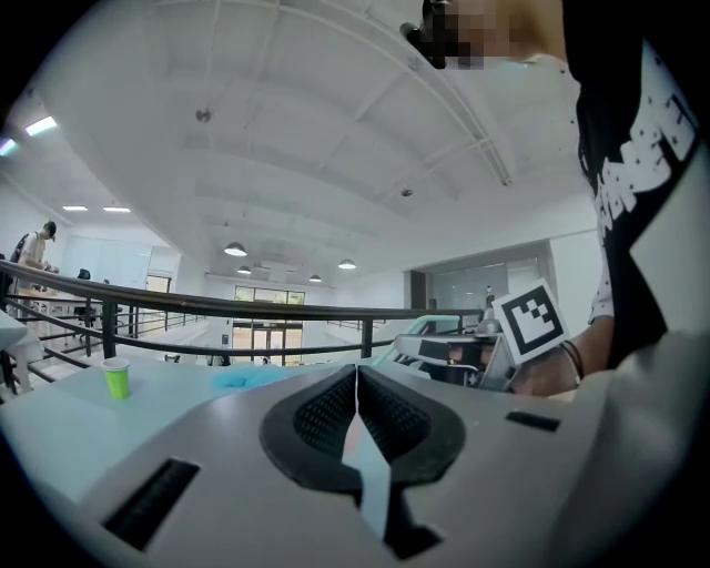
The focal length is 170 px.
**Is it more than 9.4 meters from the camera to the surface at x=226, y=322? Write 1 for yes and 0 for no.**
0

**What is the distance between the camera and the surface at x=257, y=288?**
635.7 centimeters

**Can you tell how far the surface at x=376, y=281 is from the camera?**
618.7 centimeters

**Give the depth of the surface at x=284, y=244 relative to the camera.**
624.2 centimeters

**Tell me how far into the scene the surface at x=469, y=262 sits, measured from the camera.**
430.9 centimeters

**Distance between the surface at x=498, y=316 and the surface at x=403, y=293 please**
518.9 centimeters

